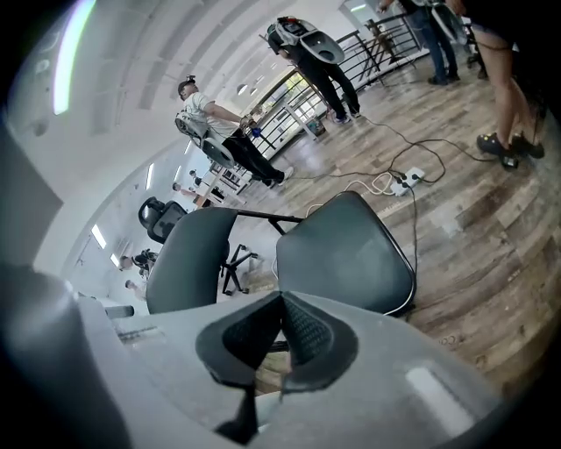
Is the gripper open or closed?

The gripper appears to be slightly open, with a gap visible between its dark fingers.

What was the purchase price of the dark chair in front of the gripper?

The photo does not reveal what the chair cost.

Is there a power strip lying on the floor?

Yes, a white power strip is lying on the floor.

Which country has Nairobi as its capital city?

Kenya

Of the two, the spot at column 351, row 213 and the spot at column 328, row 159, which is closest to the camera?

The spot at column 351, row 213.

